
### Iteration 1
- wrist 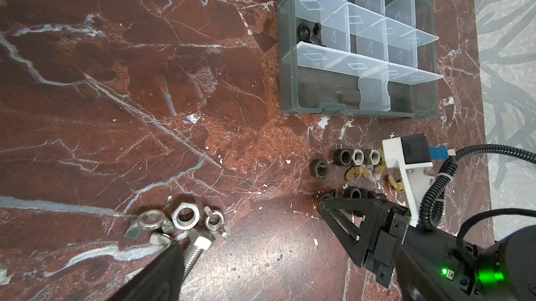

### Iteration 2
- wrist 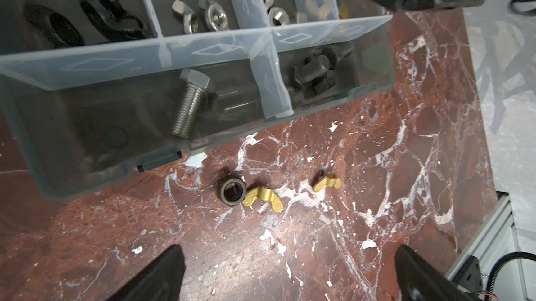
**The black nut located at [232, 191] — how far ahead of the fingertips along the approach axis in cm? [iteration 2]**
Along the tool axis, the black nut located at [232, 191] sits beyond the tool tip by 9.4 cm.

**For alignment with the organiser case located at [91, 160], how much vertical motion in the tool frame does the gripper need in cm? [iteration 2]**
In the wrist view, the vertical jog that puts the tool tip in line with the organiser case located at [91, 160] is 0.8 cm up.

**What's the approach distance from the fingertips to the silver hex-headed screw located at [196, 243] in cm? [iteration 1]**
In the gripper's forward direction, the gap from the tips to the silver hex-headed screw located at [196, 243] measures 7.5 cm.

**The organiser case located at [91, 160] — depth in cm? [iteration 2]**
The estimated depth of the organiser case located at [91, 160] from the camera is 15.0 cm.

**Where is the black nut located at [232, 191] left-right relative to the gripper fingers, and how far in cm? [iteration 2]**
The TCP must translate sideways to align with the black nut located at [232, 191], by 5.3 cm left.

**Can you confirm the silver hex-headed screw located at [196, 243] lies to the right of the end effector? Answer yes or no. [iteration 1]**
no

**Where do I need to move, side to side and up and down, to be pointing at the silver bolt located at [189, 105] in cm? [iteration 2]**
Aligning the claw with the silver bolt located at [189, 105] in the gripper's frame takes 7.9 cm left and 3.6 cm up.

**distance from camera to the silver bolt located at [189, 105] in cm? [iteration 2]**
The image puts the silver bolt located at [189, 105] at a depth of 16.7 cm.

